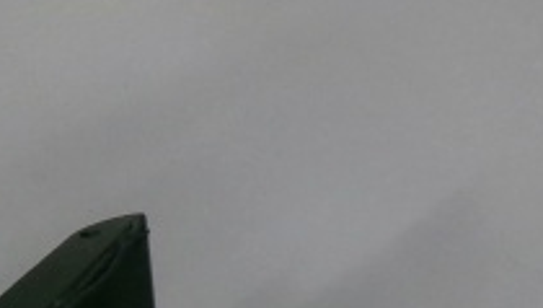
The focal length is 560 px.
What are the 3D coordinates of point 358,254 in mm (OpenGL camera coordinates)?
(22, -26, -140)

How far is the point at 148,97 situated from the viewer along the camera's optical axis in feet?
0.555

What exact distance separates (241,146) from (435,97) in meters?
0.060

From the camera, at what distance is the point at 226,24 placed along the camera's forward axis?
185mm

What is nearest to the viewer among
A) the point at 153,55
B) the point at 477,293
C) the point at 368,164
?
the point at 477,293

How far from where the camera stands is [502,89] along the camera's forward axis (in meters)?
0.170

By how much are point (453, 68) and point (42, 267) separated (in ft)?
0.449

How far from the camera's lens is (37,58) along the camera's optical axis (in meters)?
0.178

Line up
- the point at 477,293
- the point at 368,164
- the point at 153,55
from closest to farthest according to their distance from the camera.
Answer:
1. the point at 477,293
2. the point at 368,164
3. the point at 153,55

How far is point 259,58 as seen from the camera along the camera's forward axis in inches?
6.98

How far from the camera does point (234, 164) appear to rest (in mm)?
156

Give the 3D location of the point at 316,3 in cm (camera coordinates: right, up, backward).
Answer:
(1.6, 4.9, -19.0)

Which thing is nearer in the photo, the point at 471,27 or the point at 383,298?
the point at 383,298

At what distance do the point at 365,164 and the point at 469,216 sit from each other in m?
0.031

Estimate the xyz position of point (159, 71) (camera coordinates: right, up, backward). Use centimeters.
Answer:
(-3.3, 2.4, -17.4)

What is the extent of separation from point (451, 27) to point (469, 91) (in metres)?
0.027

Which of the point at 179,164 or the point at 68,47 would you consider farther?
the point at 68,47

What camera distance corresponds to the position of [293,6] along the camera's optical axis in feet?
0.623

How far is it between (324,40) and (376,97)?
0.027m

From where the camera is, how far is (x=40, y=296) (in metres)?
0.072

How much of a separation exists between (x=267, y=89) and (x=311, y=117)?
0.054 feet

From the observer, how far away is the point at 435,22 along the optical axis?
186 millimetres

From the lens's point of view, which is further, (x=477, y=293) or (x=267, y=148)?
(x=267, y=148)
